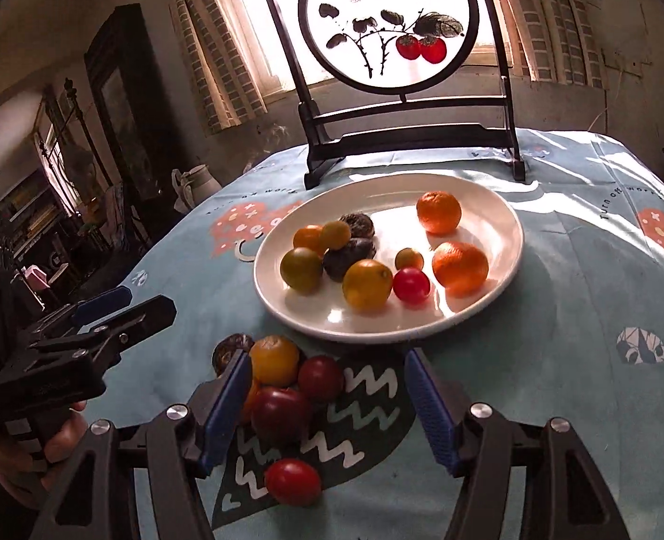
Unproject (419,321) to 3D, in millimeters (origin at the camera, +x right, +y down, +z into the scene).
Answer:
(63, 37, 200)

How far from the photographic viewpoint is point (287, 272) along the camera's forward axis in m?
0.250

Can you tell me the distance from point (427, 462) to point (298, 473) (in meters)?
0.072

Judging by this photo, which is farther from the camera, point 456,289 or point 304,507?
point 456,289

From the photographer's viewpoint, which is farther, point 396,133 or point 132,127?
point 132,127

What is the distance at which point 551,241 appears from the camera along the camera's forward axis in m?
0.222

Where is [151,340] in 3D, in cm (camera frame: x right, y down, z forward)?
(-20.8, 7.9, 28.1)

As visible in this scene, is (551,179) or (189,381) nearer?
(189,381)

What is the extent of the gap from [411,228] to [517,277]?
0.406ft

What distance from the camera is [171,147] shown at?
4.419 feet

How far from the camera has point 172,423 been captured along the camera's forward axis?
0.213ft

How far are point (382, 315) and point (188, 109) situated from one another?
1594 mm

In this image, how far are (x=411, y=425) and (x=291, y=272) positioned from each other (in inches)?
6.13

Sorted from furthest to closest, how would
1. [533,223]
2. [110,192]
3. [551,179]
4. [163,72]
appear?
[110,192]
[163,72]
[551,179]
[533,223]

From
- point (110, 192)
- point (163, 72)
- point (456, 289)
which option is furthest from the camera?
point (110, 192)

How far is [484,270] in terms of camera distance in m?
0.188

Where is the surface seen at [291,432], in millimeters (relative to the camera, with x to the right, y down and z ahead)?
(-23, 93, 147)

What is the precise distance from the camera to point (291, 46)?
38.9 cm

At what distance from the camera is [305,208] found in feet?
1.145

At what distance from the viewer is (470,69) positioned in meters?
0.735

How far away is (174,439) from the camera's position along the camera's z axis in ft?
0.194

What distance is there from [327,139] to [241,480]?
0.545 m

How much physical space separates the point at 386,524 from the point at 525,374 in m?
0.123
